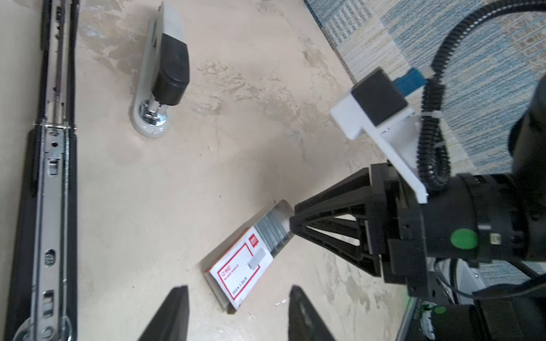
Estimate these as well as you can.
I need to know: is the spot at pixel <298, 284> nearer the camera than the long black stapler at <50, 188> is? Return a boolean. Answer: false
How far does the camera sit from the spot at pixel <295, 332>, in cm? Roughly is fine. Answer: 9 cm
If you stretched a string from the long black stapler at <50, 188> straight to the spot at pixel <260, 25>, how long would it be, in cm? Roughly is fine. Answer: 42 cm
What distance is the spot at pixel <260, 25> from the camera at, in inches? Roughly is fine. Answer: 18 in
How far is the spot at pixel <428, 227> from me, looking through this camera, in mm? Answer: 208 mm
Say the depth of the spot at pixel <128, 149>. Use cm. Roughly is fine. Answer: 22 cm
